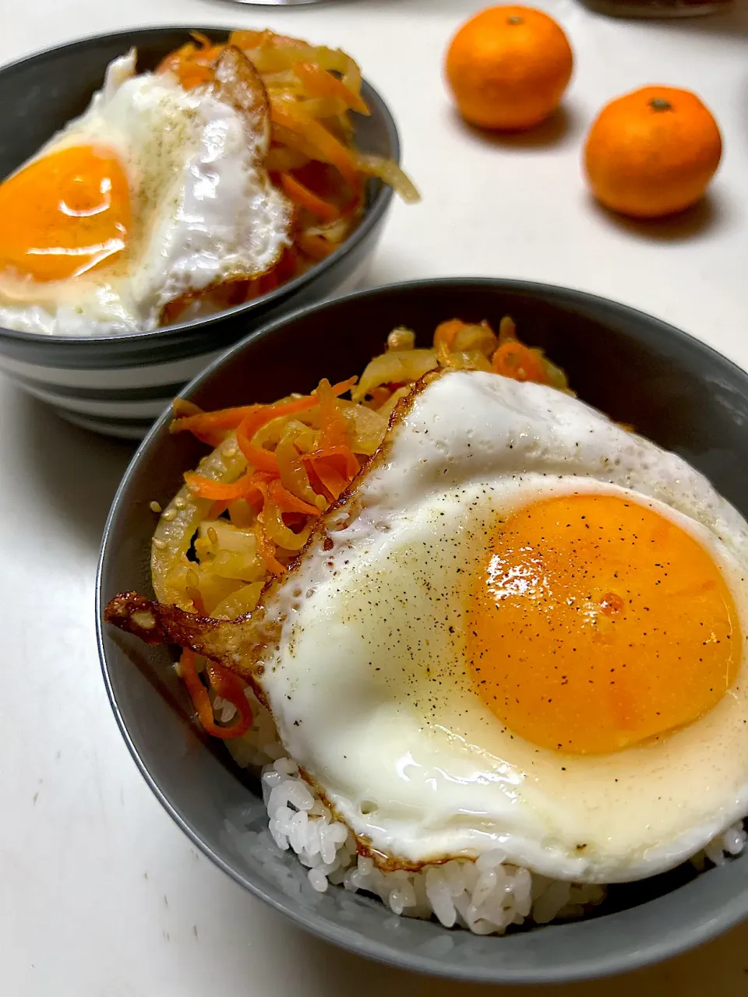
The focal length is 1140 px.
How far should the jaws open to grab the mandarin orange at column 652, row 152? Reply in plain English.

59 millimeters, roughly.

